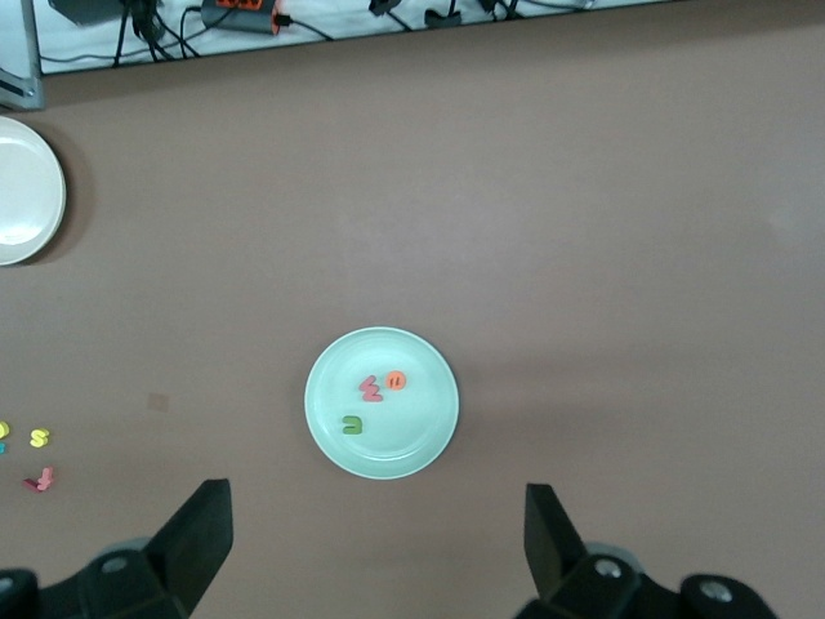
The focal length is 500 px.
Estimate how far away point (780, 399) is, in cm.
62.3
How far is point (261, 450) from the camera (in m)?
0.68
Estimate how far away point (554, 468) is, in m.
0.65
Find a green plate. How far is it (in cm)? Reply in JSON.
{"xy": [382, 392], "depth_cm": 65.9}
